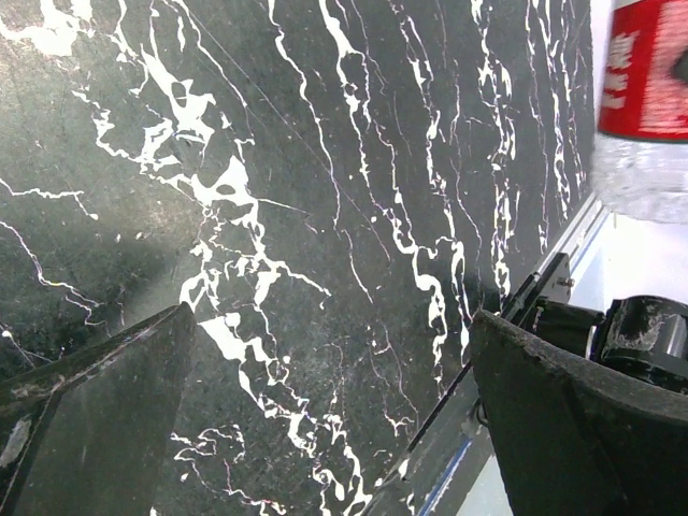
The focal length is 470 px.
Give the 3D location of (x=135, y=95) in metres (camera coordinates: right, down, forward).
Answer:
(-0.077, -0.060, 0.169)

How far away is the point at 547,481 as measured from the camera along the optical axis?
0.309ft

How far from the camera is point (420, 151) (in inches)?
12.04

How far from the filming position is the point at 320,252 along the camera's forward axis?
9.88 inches

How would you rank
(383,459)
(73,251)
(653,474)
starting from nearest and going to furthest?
1. (653,474)
2. (73,251)
3. (383,459)

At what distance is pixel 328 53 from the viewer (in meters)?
0.24

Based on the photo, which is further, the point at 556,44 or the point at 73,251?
the point at 556,44

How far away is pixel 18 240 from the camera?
0.15m

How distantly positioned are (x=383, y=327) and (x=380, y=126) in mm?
125

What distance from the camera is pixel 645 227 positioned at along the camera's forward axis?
67.0 centimetres

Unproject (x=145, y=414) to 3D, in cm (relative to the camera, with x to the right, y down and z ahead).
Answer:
(-4.9, 3.9, 11.3)

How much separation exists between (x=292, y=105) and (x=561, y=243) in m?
0.42

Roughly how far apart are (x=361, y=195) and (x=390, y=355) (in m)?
0.11

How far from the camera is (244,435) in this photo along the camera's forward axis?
0.23 meters

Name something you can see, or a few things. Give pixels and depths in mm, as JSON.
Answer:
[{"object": "bottle", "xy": [678, 109], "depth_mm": 178}]

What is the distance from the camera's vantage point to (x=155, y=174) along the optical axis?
0.586ft

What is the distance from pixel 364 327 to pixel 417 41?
0.18m

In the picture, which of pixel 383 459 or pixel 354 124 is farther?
pixel 383 459
